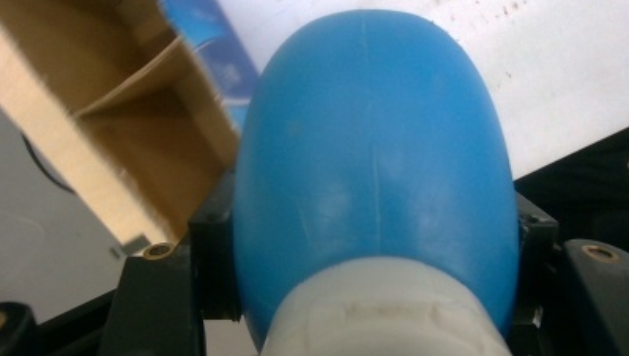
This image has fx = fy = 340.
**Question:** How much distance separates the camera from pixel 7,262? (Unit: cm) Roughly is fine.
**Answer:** 132 cm

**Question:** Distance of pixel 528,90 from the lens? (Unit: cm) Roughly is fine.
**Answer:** 37 cm

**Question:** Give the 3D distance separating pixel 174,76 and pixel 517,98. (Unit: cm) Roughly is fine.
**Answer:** 36 cm

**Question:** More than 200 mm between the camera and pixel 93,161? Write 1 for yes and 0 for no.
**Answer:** 1

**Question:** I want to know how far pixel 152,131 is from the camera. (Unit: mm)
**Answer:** 310 mm

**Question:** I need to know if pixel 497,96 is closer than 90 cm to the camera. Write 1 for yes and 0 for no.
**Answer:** 1

